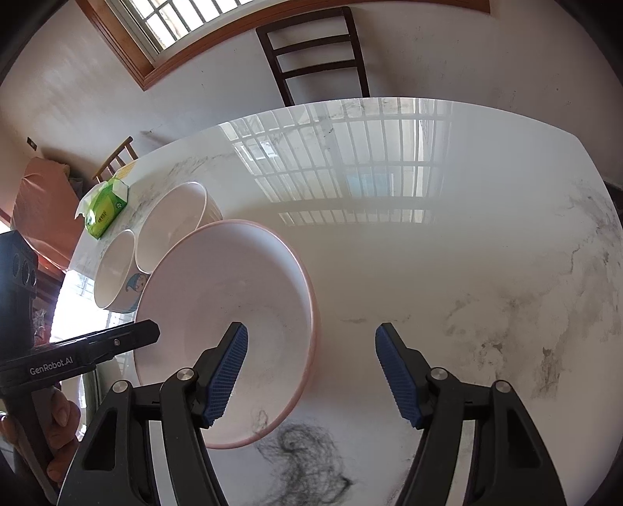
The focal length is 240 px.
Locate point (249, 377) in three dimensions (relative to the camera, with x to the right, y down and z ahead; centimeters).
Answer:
(-5.1, 9.5, 18.1)

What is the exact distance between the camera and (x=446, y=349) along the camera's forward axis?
0.502 feet

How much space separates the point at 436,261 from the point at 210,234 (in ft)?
0.596

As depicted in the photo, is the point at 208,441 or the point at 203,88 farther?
the point at 203,88

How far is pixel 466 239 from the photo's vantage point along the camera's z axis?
18.2 centimetres

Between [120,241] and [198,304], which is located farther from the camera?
[120,241]

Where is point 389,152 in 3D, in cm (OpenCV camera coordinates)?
(9.3, -13.1, 24.9)

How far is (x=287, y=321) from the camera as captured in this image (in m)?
0.189

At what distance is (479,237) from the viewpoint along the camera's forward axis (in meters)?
0.179

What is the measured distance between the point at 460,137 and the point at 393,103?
122 millimetres

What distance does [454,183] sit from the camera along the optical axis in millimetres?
207

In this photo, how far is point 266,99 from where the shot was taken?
33.49 inches

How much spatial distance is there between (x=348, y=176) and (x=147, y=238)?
24.6cm

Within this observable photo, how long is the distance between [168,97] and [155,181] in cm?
85.6

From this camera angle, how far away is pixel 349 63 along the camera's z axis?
2.029 feet

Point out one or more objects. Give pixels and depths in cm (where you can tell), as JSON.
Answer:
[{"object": "dark chair", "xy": [315, 50]}, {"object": "pink bowl", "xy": [117, 272], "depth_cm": 27.1}]

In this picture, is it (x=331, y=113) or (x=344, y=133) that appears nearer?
(x=344, y=133)

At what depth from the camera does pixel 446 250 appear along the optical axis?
0.184m
